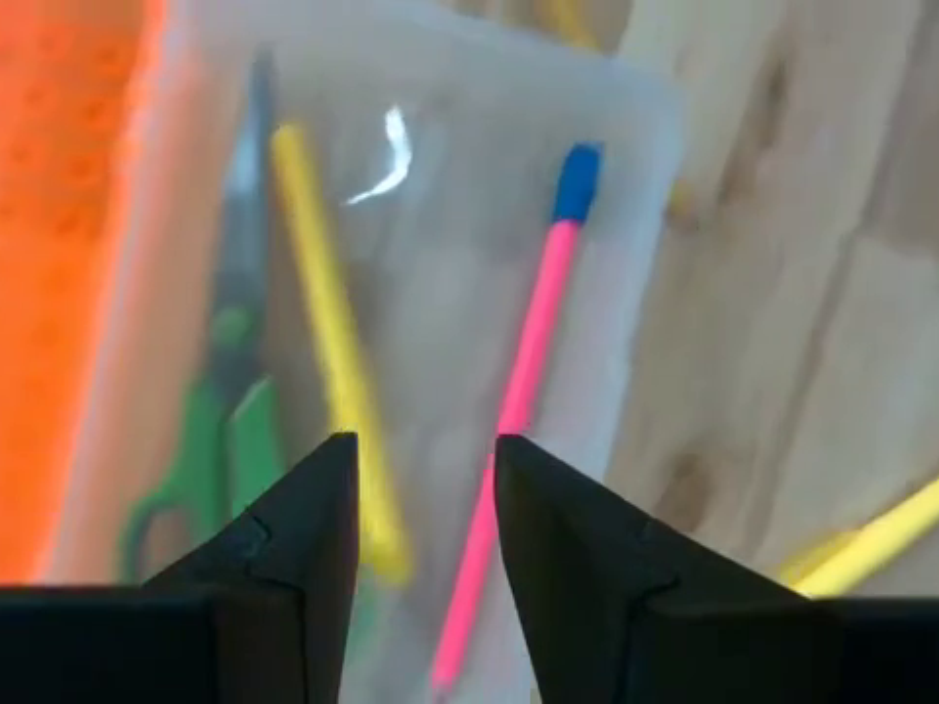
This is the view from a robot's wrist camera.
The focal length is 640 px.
### Suppose the pink pen at (517,399) is centered in the frame; which way should the camera turn to center the yellow pen at (325,343) instead, left or right? Format: JSON
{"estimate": "left"}

### Would it be wrong to say the yellow pen at (325,343) is in the right half of the picture? Format: JSON
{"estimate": "yes"}

